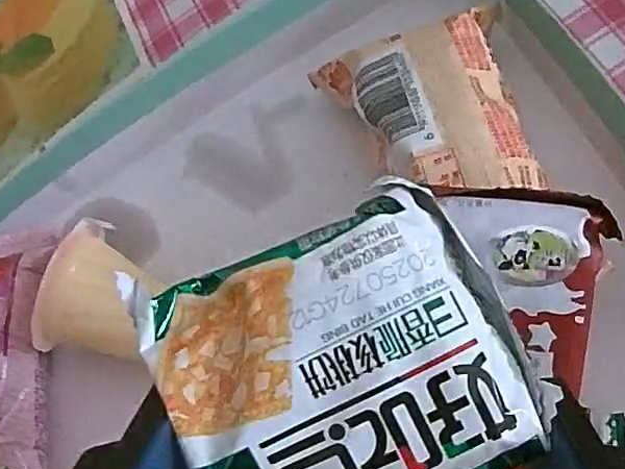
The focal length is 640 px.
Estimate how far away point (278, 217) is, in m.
0.21
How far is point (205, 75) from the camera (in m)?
0.22
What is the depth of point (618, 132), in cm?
18.0
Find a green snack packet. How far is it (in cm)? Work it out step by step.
Location: (353, 390)
Edge pixels: (182, 447), (499, 303)
Apparent size = sqrt((499 - 182)**2 + (447 - 303)**2) = 348 px
Actual size ~ 5.6 cm
Depth = focal length * actual size / apparent size = 640 * 5.6 / 348 = 10.3 cm
